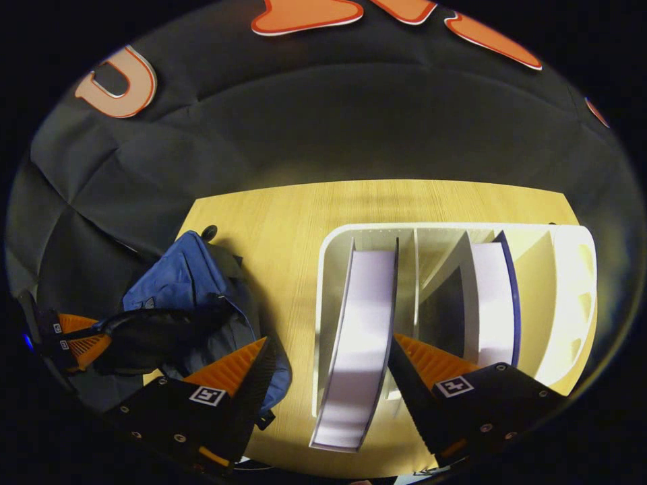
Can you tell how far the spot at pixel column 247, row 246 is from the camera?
45.7 centimetres
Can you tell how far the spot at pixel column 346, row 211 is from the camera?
43.6 centimetres
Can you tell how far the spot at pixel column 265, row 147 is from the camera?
34.9 centimetres
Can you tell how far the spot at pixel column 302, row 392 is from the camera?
29.3 centimetres
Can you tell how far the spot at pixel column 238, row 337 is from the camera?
28.9 centimetres
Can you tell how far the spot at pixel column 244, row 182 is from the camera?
47.8 centimetres
